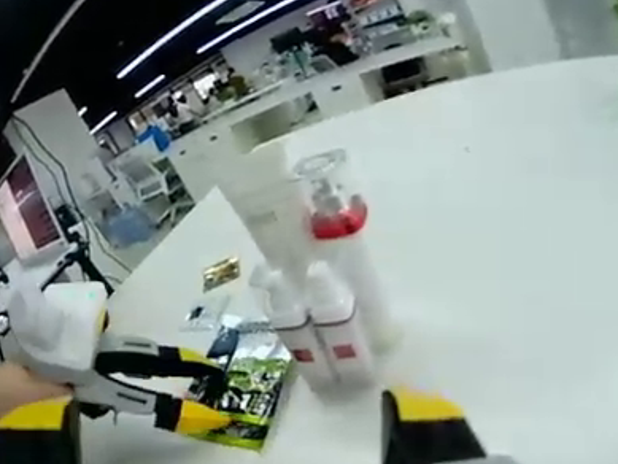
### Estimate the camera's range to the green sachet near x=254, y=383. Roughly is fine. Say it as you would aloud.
Twenty-nine centimetres.

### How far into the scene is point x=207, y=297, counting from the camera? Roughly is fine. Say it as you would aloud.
Forty-six centimetres.

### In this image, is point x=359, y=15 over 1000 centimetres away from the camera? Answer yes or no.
No.

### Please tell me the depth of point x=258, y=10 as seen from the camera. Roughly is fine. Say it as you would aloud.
Four hundred fifty-four centimetres.

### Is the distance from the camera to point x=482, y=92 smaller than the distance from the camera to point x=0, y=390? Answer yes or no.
No.

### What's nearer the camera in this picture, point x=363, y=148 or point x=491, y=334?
Point x=491, y=334.

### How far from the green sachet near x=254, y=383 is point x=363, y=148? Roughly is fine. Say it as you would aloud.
Fifty-eight centimetres.

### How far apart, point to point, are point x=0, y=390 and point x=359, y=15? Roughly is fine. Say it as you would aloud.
Five hundred sixty-two centimetres.

